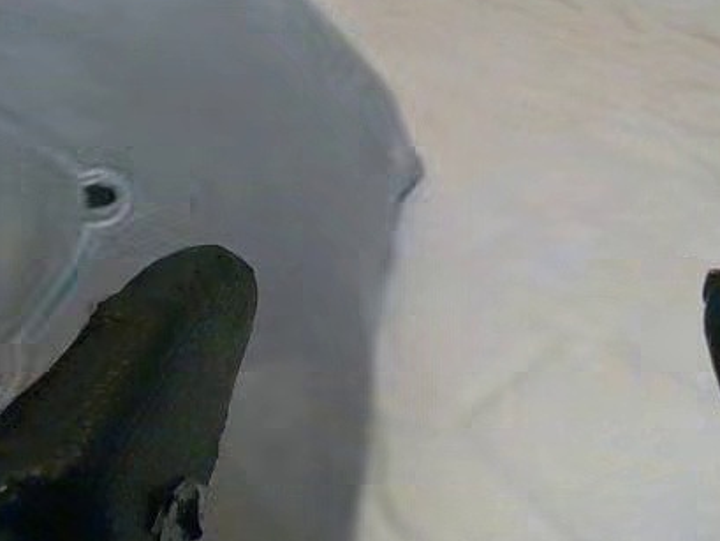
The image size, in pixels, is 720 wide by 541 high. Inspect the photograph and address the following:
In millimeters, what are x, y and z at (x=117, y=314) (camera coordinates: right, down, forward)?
(-27, 5, 83)

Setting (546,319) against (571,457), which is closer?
(571,457)

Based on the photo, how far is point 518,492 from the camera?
316 millimetres

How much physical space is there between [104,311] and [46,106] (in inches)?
5.91

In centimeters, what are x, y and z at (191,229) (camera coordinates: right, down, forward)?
(-5.1, -1.2, 22.3)

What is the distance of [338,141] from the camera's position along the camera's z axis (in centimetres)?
33.1

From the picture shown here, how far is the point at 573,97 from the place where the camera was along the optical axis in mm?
652

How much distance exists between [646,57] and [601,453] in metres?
0.556

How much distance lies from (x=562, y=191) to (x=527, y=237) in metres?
0.072

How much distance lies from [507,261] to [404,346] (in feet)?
0.336

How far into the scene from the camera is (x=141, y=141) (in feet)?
0.743

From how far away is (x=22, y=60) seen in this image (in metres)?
0.217

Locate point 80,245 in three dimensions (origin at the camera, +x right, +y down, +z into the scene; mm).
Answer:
(-73, -7, 195)

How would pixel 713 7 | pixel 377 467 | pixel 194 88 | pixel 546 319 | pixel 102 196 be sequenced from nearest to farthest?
pixel 102 196
pixel 194 88
pixel 377 467
pixel 546 319
pixel 713 7

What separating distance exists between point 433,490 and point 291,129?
0.167 meters

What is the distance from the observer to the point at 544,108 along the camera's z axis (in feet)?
2.077

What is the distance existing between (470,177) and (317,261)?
0.946 ft

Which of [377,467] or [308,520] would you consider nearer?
[308,520]

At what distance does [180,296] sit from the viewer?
0.086 metres

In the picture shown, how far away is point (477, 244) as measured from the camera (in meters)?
0.464

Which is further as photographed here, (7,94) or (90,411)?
(7,94)

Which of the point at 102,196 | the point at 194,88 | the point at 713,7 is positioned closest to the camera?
the point at 102,196

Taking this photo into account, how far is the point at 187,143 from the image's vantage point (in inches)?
9.52
